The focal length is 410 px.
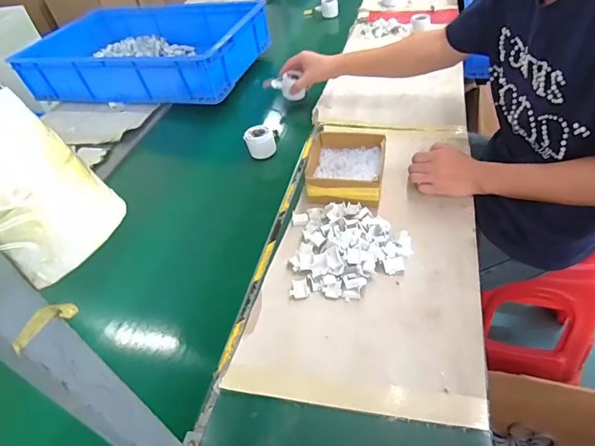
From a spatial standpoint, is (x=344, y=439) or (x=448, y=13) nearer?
(x=344, y=439)

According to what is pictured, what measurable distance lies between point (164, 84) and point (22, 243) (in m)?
0.961

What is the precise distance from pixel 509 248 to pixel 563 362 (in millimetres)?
457

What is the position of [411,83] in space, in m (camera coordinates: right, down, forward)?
(0.309, -0.369, 1.090)

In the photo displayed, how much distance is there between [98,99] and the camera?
1198 millimetres

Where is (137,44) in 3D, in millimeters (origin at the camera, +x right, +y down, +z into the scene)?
(-500, -563, 1405)

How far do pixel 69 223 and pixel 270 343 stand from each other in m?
0.366

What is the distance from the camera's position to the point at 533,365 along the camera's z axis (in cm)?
103.1

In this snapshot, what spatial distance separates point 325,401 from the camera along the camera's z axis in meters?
0.488

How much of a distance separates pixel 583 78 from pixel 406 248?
0.347 m

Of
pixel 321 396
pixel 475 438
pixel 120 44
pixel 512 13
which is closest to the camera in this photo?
pixel 475 438

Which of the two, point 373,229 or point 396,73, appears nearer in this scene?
point 373,229

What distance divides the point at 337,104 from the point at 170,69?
418 millimetres

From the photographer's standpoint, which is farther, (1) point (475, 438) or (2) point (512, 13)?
(2) point (512, 13)

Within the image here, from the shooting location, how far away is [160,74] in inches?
42.84

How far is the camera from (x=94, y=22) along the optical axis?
4.769 feet

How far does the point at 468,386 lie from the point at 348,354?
0.510 feet

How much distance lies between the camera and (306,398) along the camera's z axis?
494mm

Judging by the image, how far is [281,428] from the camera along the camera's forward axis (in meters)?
0.473

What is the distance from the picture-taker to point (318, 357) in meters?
0.533

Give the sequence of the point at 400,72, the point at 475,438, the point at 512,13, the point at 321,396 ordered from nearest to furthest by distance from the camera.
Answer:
the point at 475,438 → the point at 321,396 → the point at 512,13 → the point at 400,72

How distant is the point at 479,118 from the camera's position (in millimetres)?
1295

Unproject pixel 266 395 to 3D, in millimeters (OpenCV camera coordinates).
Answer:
(-37, 216, 505)
